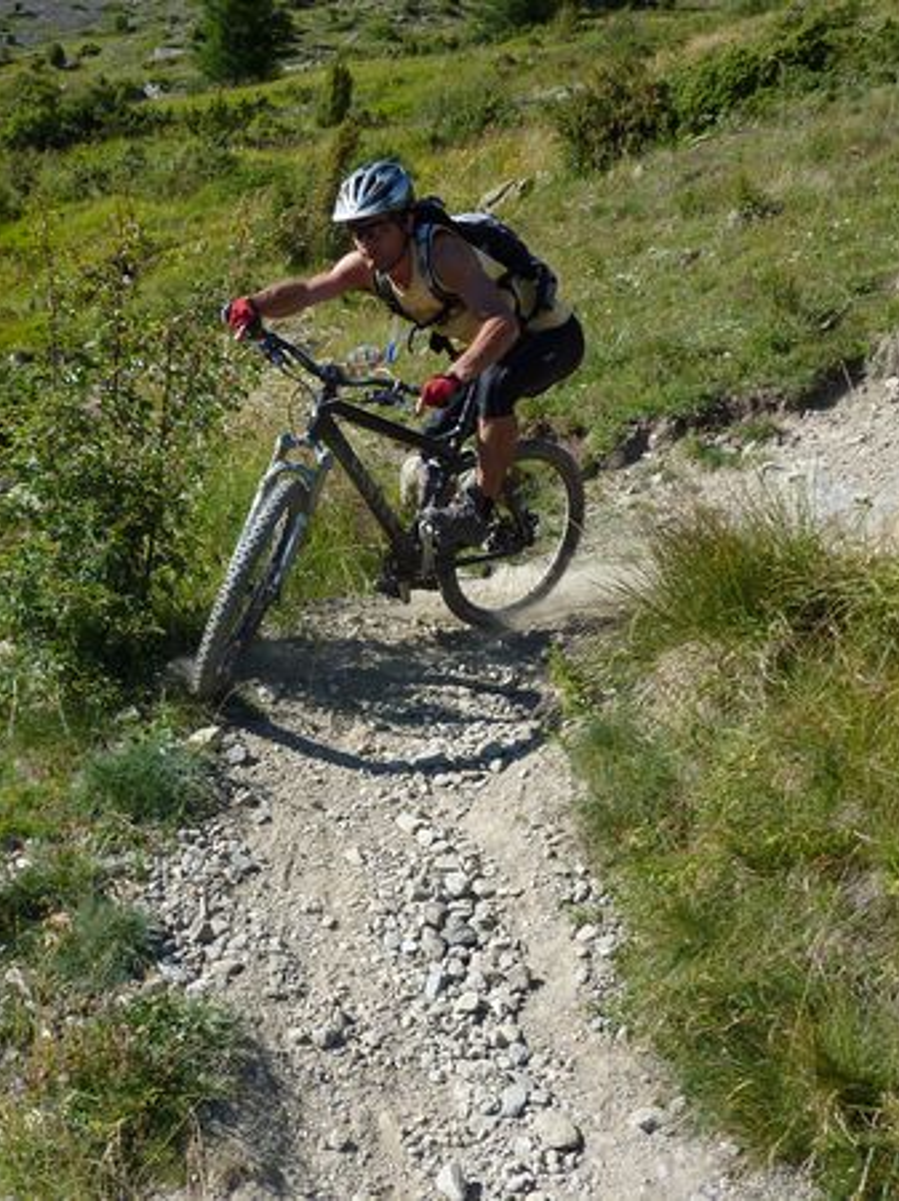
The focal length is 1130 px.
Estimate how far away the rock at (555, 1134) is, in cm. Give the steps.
Edge pixels: (534, 1131), (581, 1131)
Physical size ≈ 15.8 cm
Apparent size = 581 - 534 = 47 px
Depth = focal length · physical size / apparent size = 1130 · 15.8 / 47 = 379.9 cm
